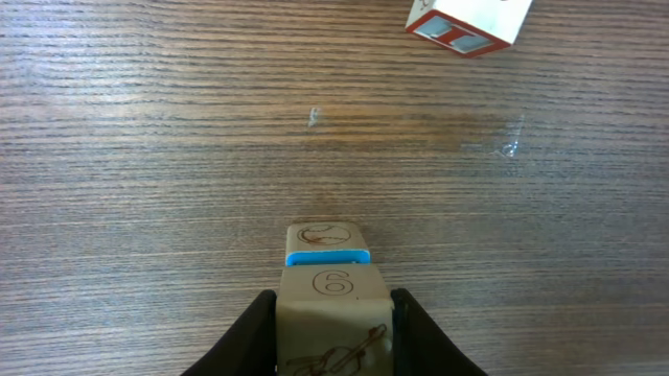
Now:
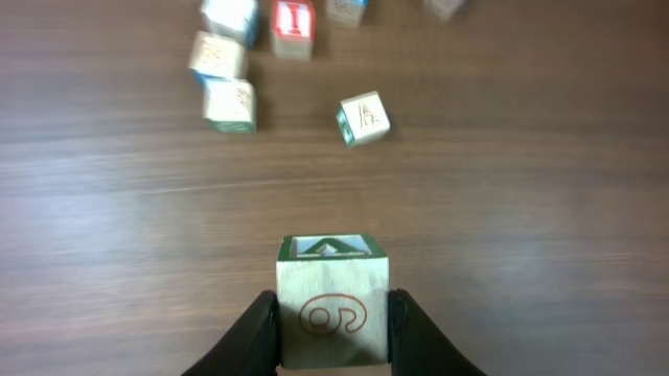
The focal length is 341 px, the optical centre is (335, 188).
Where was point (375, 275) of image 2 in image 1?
moved
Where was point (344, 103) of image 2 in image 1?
out of view
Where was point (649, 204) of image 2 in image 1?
out of view
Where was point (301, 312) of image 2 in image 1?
moved
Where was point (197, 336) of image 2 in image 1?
[165, 149]
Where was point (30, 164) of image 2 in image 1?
out of view
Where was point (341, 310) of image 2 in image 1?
moved
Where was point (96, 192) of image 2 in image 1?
out of view
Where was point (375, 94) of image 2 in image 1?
out of view
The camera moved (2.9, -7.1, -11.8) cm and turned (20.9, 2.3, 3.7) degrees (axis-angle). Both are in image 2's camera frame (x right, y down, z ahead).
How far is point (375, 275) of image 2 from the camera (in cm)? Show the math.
In image 1: it moved, so can't triangulate
Depth ≈ 9.0 cm
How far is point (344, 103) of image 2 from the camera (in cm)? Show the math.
In image 1: out of view, so can't triangulate
Depth ≈ 25.2 cm
